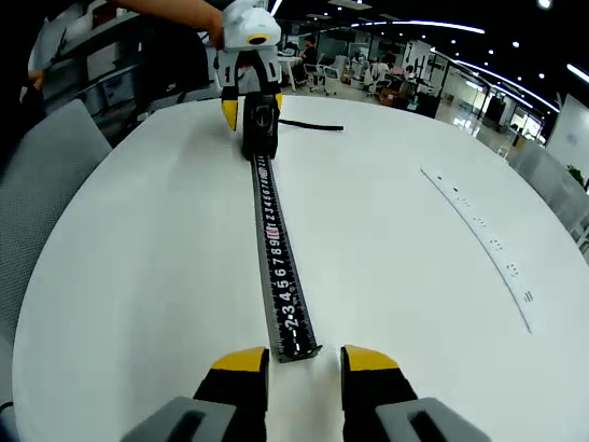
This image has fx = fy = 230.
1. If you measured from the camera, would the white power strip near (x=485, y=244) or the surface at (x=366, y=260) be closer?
surface at (x=366, y=260)
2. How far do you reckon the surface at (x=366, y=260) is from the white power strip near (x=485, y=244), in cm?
18.7
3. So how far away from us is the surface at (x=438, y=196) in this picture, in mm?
284
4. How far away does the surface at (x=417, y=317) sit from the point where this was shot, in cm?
15.2
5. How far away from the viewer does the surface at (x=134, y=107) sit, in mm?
885
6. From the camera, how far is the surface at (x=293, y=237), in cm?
20.5
